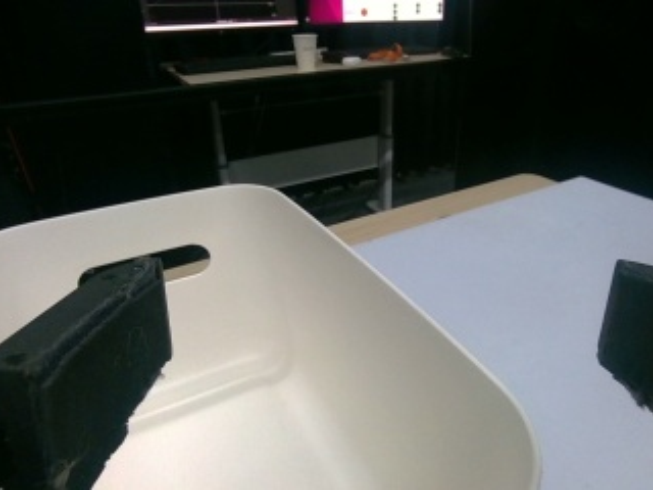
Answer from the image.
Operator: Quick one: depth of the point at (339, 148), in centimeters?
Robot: 190.3 centimeters
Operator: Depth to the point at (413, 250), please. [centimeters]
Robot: 50.9 centimeters
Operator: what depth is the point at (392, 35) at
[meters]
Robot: 1.960 meters
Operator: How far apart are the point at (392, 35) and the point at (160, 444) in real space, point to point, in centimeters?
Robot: 202.0 centimeters
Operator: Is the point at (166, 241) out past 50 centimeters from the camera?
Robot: No
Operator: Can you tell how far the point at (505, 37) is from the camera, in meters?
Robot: 1.342 meters
